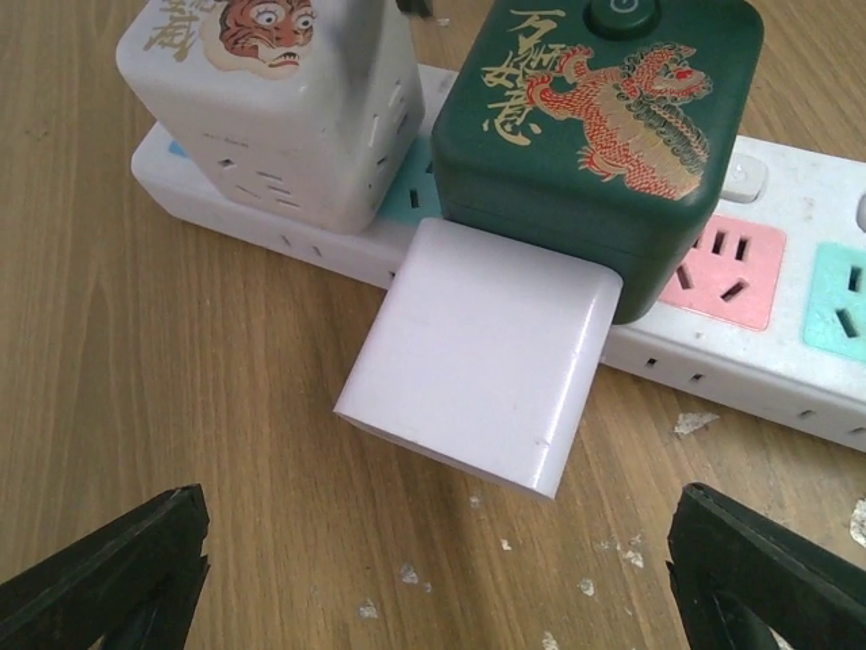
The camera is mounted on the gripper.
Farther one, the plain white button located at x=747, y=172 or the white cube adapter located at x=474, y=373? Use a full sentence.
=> From the camera's viewpoint, the farther of the plain white button located at x=747, y=172 and the white cube adapter located at x=474, y=373 is the plain white button.
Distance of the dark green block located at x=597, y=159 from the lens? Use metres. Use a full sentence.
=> The camera sees the dark green block located at x=597, y=159 at a depth of 0.096 m.
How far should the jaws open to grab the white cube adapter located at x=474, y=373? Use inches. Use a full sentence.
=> Measured across, the white cube adapter located at x=474, y=373 comes to 1.9 in.
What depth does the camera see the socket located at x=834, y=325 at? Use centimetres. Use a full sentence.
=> The socket located at x=834, y=325 is at a depth of 13.7 cm.
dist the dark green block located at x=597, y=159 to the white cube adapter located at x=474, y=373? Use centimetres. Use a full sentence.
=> Taking depth into account, the dark green block located at x=597, y=159 and the white cube adapter located at x=474, y=373 are 4.7 cm apart.
